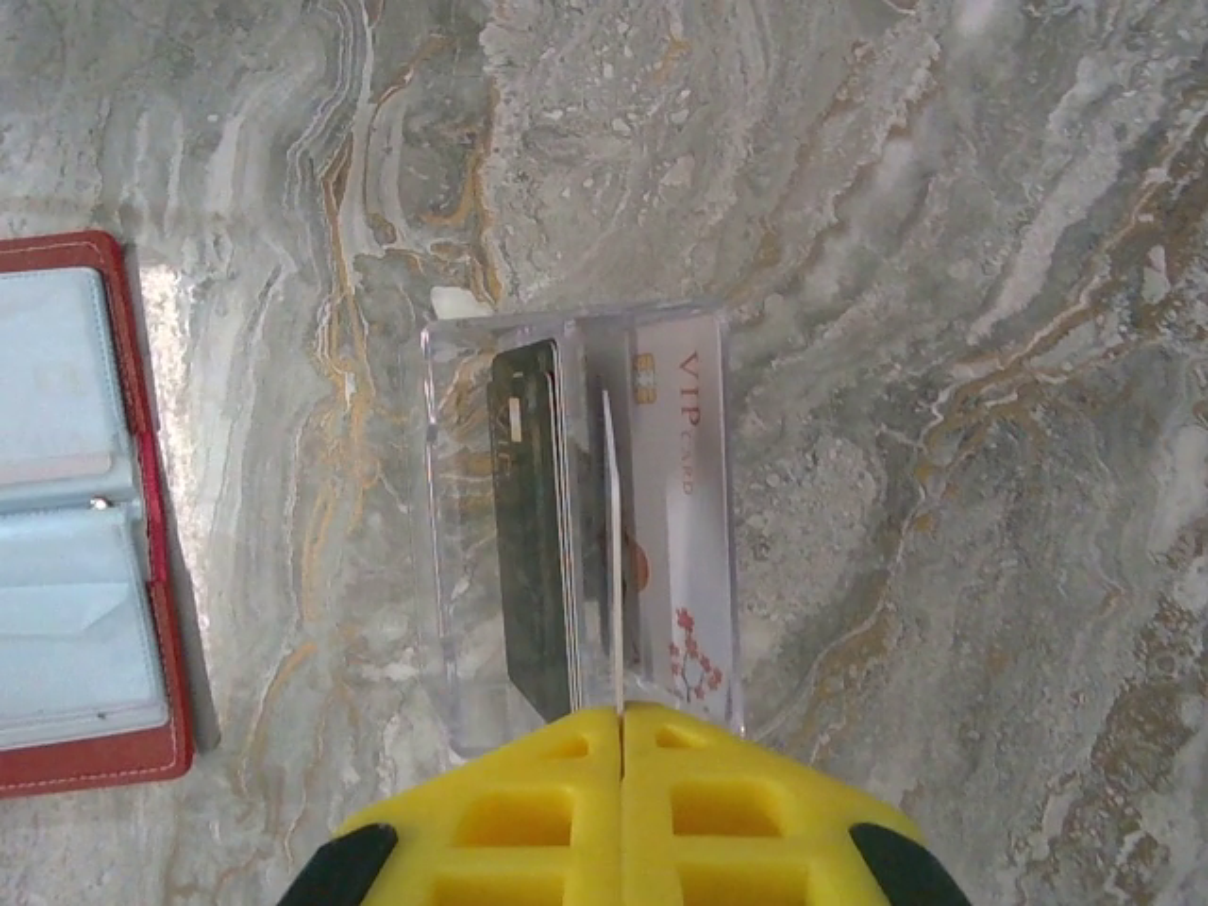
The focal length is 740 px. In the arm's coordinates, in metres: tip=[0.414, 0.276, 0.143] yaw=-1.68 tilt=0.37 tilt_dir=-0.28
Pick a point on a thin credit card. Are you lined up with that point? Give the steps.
Thin credit card: at (521, 391)
Spot straight below the gripper: (591, 587)
Error right in the image: about -0.016 m
Error up in the image: about 0.045 m
Image right, in the arm's axes = (cos(yaw), sin(yaw)) = (cos(-1.68), sin(-1.68)) = (-0.109, -0.994)
Image up, in the arm's axes = (-sin(yaw), cos(yaw)) = (0.994, -0.109)
Move = error right * image right + error up * image up = -0.016 * (-0.109, -0.994) + 0.045 * (0.994, -0.109) = (0.046, 0.011) m
New position = tip + move = (0.414, 0.276) + (0.046, 0.011) = (0.460, 0.287) m
Length of the move = sqrt(0.046^2 + 0.011^2) = 0.047 m
Lined up (within 0.02 m)? 0.047 >= 0.02, so no
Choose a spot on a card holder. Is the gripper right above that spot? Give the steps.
Card holder: at (82, 678)
Spot straight below the gripper: (591, 587)
Error right in the image: about -0.145 m
Error up in the image: about -0.034 m
Image right, in the arm's axes = (cos(yaw), sin(yaw)) = (cos(-1.68), sin(-1.68)) = (-0.109, -0.994)
Image up, in the arm's axes = (-sin(yaw), cos(yaw)) = (0.994, -0.109)
Move = error right * image right + error up * image up = -0.145 * (-0.109, -0.994) + (-0.034) * (0.994, -0.109) = (-0.018, 0.148) m
New position = tip + move = (0.414, 0.276) + (-0.018, 0.148) = (0.396, 0.424) m
Length of the move = sqrt((-0.018)^2 + 0.148^2) = 0.149 m
Lined up (within 0.02 m)? 0.149 >= 0.02, so no
